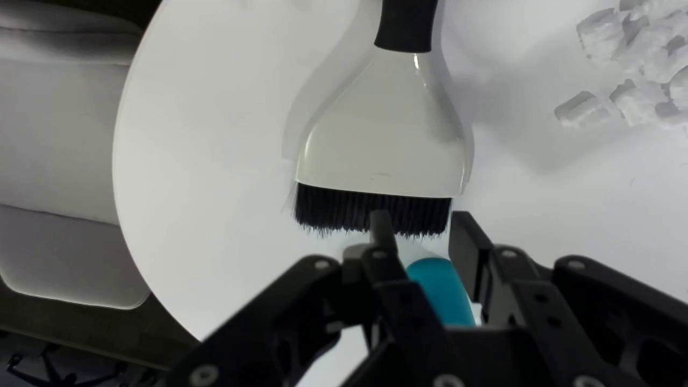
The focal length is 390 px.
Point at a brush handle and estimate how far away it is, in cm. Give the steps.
Location: (405, 33)
Opposite edges: (380, 20), (432, 28)
Size in pixels = √((432 - 380)² + (28 - 20)²) = 53 px
Physical size ≈ 3.5 cm
Depth = focal length × physical size / size in pixels = 390 × 3.5 / 53 = 25.8 cm
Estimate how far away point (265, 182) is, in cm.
38.3
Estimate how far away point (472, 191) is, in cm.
36.4
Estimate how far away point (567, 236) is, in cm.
39.1
